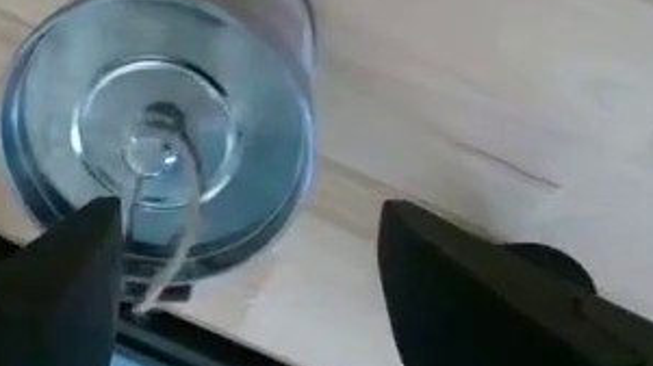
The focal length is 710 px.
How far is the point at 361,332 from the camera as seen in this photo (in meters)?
0.301

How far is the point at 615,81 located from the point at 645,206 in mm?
50

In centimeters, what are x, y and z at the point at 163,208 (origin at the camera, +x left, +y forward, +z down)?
(4.0, 17.0, 0.6)

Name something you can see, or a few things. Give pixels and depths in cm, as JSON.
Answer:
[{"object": "silver can", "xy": [159, 146], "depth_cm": 16.1}]

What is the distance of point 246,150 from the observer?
0.165 metres

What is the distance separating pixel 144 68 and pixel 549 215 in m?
0.174

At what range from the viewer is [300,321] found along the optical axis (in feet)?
0.979

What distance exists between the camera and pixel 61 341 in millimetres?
72

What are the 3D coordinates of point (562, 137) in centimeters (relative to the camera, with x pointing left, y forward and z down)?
(-7.9, 26.0, -1.7)

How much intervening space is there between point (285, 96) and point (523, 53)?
0.115m

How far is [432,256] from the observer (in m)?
0.092

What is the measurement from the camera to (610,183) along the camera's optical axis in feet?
0.883

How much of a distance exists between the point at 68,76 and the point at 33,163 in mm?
25

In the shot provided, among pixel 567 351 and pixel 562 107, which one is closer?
pixel 567 351

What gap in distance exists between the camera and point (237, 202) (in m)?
0.171

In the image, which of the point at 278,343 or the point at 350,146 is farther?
the point at 278,343

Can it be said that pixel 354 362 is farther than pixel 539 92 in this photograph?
Yes

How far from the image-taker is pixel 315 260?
0.284 meters
